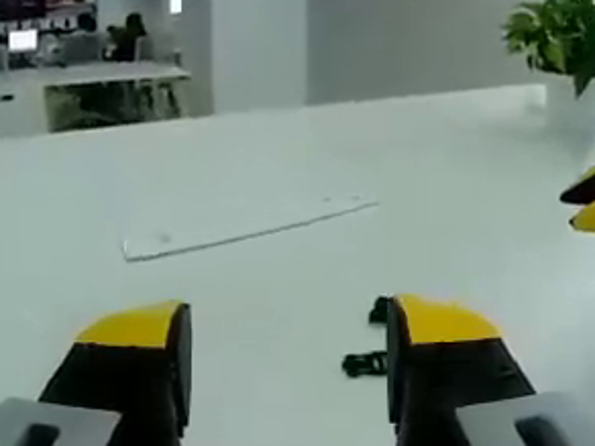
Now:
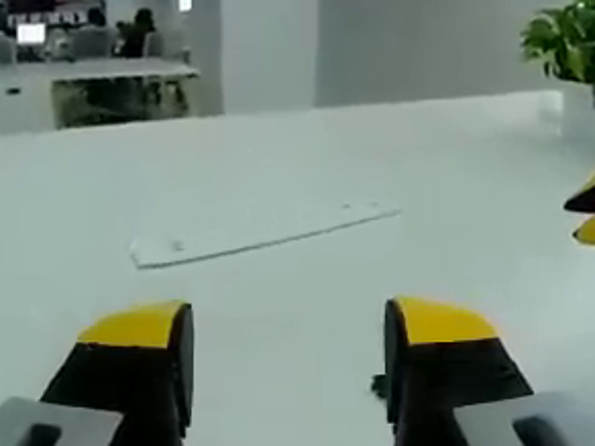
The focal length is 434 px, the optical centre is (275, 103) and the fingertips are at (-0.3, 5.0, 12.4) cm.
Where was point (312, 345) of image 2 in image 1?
[298, 330]
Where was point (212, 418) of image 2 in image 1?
[210, 415]
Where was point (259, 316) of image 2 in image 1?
[246, 304]
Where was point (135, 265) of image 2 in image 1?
[124, 258]
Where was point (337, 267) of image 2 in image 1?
[322, 258]
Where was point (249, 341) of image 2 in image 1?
[236, 326]
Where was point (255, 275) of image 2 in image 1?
[242, 266]
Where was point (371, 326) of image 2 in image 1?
[358, 313]
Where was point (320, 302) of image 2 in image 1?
[306, 290]
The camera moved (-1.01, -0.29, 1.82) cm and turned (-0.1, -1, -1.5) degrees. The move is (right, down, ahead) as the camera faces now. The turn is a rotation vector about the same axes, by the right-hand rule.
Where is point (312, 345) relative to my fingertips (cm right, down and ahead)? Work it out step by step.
Match in image 1: (298, 330)
Lens distortion: too large to triangulate
Depth ≈ 25.2 cm
Right of the camera ≈ 2.4 cm
Down from the camera ≈ 15.8 cm
From the fingertips = (right, down, depth) − fingertips = (2.4, 15.8, 25.2) − (-0.3, 5.0, 12.4) = (2.7, 10.8, 12.8) cm
Between the fingers? no
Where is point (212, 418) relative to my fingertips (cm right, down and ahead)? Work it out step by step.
Match in image 1: (210, 415)
Lens distortion: too large to triangulate
Depth ≈ 18.6 cm
Right of the camera ≈ -3.4 cm
Down from the camera ≈ 16.9 cm
From the fingertips = (right, down, depth) − fingertips = (-3.4, 16.9, 18.6) − (-0.3, 5.0, 12.4) = (-3.1, 11.9, 6.2) cm
Between the fingers? no
